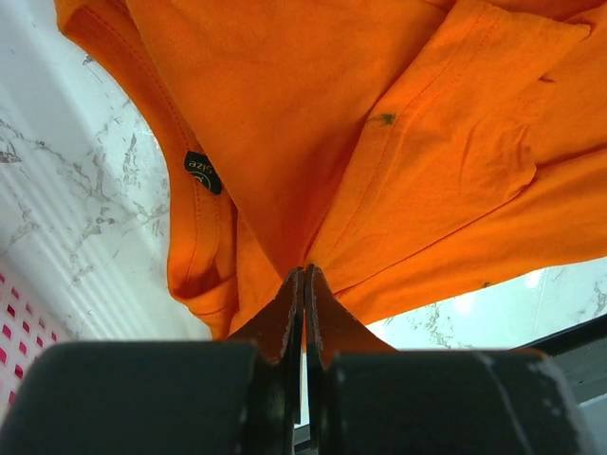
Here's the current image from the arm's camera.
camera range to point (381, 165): 7.4 inches
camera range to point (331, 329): 3.4 inches
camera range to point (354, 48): 6.6 inches
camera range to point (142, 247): 7.7 inches
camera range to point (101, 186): 6.9 inches
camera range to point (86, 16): 5.4 inches
